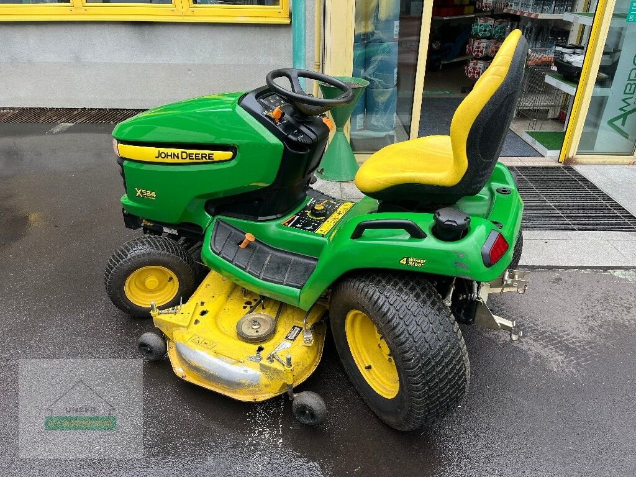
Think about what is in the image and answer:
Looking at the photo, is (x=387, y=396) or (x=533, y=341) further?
(x=533, y=341)

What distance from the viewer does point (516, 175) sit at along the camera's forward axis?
493cm

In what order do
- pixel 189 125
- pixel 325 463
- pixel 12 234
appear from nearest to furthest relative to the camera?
pixel 325 463
pixel 189 125
pixel 12 234

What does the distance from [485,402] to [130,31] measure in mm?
6040

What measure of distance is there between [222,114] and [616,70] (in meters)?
4.34

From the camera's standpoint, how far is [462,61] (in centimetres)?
962

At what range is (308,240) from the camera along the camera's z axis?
2.57 meters

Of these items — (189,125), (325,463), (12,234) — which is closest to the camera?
(325,463)

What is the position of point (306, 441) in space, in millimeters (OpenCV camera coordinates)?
(-52, 917, 2238)

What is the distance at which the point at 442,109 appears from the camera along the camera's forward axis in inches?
265

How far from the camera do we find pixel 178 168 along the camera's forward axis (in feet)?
8.69

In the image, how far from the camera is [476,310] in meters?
2.18

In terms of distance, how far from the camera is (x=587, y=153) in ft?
17.1

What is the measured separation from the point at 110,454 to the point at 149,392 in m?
0.36

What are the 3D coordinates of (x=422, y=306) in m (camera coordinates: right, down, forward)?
(0.42, 0.28, 2.02)

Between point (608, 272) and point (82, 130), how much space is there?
5.86 meters

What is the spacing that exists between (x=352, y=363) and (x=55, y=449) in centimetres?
138

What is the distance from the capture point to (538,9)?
648 cm

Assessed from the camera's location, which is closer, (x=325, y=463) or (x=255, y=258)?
(x=325, y=463)

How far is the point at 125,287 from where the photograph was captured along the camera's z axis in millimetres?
2846

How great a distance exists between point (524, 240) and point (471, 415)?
6.10 feet

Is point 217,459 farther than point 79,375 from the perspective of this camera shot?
No

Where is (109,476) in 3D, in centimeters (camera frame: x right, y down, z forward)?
(-88, 100, 208)
